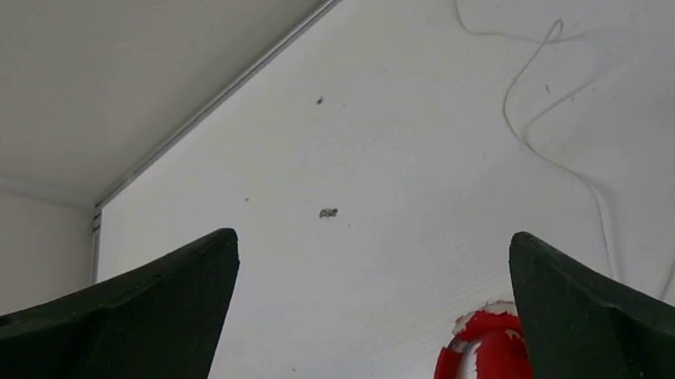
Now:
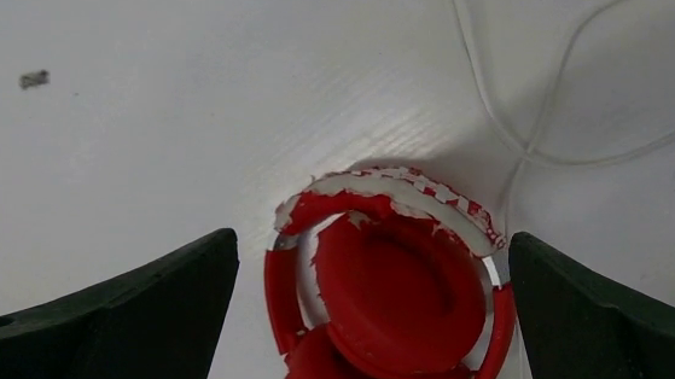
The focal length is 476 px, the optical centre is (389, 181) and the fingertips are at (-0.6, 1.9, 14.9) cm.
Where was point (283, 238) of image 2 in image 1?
[456, 341]
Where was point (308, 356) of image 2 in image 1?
out of view
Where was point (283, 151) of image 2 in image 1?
[470, 283]
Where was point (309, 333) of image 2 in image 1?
out of view
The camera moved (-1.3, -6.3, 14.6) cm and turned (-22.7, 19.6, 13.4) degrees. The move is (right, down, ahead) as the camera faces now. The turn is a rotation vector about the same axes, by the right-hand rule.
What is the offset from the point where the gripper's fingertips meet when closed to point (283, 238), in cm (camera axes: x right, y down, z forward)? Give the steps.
Same point in image 1: (456, 341)
Lens distortion: small
Without the rotation = (456, 341) rotated by (22.7, -19.6, -13.4) degrees = (304, 147)
Disparity in y = 147 - 238 = -91 px
Pixels from centre = 147 - 181 = -34 px
Depth = (focal length · move down - pixels from centre · move ahead) / disparity = (476 · (-6.3) - (-34) · 14.6) / (-91) = (-2998.8 - (-496.4)) / (-91) = -2502.4 / (-91) = 27.5 cm
Right of the camera = (x - centre x) · depth / focal length = (283 - 389) · 27.5 / 476 = -6.1 cm
Down from the camera = (y - centre y) · depth / focal length = (238 - 181) · 27.5 / 476 = 3.3 cm
From the fingertips = (right, down, depth) - fingertips = (-6.1, 3.3, 27.5) - (-0.6, 1.9, 14.9) = (-5.5, 1.4, 12.6) cm
Would the fingertips close on that exact spot? no
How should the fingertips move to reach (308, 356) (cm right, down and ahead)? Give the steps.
Same point in image 1: out of view, so can't triangulate
Depth ≈ 23.9 cm
Right of the camera = (x - centre x) · depth / focal length = (308 - 389) · 23.9 / 476 = -4.1 cm
Down from the camera = (y - centre y) · depth / focal length = (356 - 181) · 23.9 / 476 = 8.8 cm
From the fingertips = (right, down, depth) - fingertips = (-4.1, 8.8, 23.9) - (-0.6, 1.9, 14.9) = (-3.5, 6.9, 9.0) cm
Would the fingertips close on that exact spot? no
